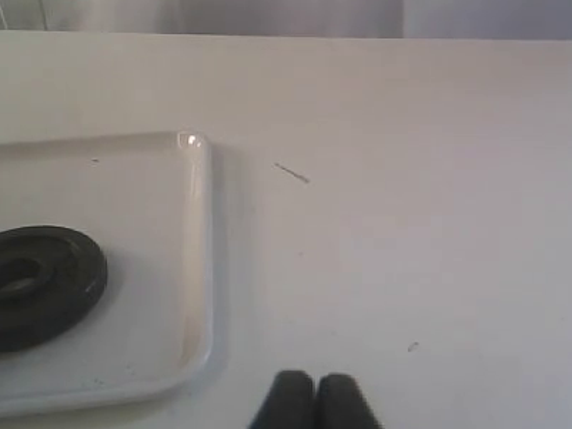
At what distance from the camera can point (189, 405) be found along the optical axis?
34.2cm

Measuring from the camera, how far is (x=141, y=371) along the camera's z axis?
0.36 meters

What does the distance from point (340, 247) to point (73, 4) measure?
49.9 cm

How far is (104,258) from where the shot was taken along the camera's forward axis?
417 millimetres

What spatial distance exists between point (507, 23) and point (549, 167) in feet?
0.96

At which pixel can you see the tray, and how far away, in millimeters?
[76,181], 515 millimeters

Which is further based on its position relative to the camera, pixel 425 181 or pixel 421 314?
pixel 425 181

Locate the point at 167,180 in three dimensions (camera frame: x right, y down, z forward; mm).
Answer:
(-85, -25, 511)

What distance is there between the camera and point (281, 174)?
512mm

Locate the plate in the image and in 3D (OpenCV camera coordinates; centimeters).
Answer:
[14, 287], at (-15.4, 4.2, 40.9)

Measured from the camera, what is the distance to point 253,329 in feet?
1.25

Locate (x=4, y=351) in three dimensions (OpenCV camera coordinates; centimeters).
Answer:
(-14.7, 7.2, 37.7)

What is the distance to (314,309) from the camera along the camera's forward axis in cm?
39.1

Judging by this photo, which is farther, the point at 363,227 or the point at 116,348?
the point at 363,227

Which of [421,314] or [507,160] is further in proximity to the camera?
[507,160]

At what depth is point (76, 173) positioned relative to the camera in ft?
1.72

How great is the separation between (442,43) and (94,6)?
0.38 meters

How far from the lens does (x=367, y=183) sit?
495 mm

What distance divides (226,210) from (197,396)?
0.16 metres
